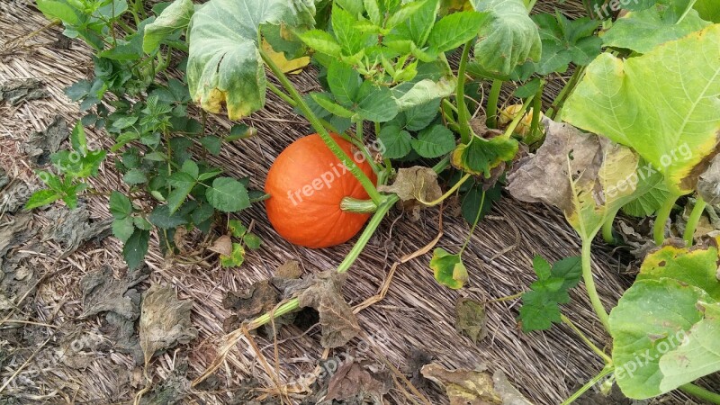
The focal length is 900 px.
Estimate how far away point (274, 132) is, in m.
1.712
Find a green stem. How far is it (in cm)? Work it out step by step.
Pixel: (352, 252)
Edges: (251, 329), (449, 157)
Apparent size = sqrt((449 - 251)**2 + (329 - 157)**2) = 262 px
Physical size ~ 44.8 cm
Depth = focal length * physical size / apparent size = 900 * 44.8 / 262 = 153.9 cm
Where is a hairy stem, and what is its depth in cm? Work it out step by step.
Pixel: (323, 131)
Edges: (260, 50), (379, 203)
Apparent size = sqrt((379 - 260)**2 + (203 - 50)**2) = 194 px
Physical size ~ 31.0 cm
Depth = focal length * physical size / apparent size = 900 * 31.0 / 194 = 143.8 cm
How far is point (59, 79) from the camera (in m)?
1.748
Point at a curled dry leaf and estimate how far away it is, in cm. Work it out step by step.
Pixel: (580, 177)
Edges: (520, 166), (650, 188)
Apparent size = sqrt((650 - 520)**2 + (188 - 166)**2) = 132 px
Physical size ~ 20.2 cm
Depth = focal length * physical size / apparent size = 900 * 20.2 / 132 = 137.7 cm
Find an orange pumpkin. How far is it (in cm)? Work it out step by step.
Pixel: (314, 193)
Edges: (314, 247), (315, 134)
Apparent size = sqrt((315 - 314)**2 + (247 - 134)**2) = 113 px
Physical size ~ 19.4 cm
Depth = focal length * physical size / apparent size = 900 * 19.4 / 113 = 154.5 cm
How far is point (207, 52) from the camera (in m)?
1.233
